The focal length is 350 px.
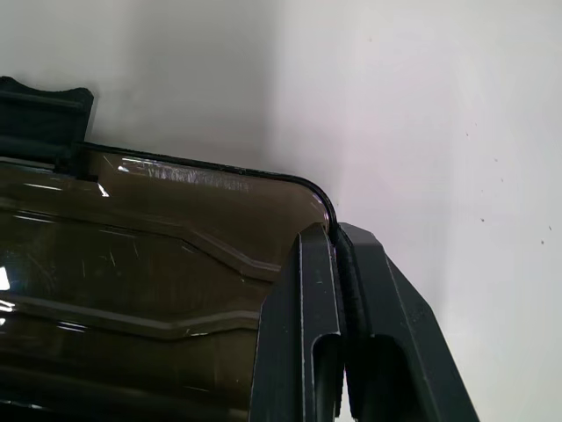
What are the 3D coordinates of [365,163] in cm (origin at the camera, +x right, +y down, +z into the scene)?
(3.3, -1.8, 13.0)

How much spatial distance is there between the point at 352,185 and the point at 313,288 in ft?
0.232

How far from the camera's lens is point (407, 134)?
131 mm

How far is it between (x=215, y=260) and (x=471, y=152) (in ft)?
0.337

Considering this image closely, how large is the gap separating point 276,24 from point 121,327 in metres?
0.123

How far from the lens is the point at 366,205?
0.129m

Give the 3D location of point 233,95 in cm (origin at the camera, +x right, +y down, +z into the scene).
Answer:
(-1.7, -4.3, 13.1)

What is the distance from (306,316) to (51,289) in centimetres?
9.9

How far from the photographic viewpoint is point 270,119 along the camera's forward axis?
130mm

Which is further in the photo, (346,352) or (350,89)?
(350,89)

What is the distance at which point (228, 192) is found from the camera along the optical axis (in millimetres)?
106

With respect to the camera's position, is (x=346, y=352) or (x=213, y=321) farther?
(x=213, y=321)

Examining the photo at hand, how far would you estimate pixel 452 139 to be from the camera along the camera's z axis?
0.429 ft

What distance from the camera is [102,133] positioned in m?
0.129

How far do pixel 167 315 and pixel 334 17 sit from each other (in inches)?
4.88

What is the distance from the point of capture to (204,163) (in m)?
0.106

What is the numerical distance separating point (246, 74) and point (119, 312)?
9.6 cm

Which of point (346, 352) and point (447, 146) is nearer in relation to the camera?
point (346, 352)

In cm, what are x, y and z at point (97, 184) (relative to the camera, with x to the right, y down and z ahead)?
(-5.7, -0.8, 10.9)

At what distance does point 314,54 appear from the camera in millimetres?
131

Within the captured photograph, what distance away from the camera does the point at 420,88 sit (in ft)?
0.430
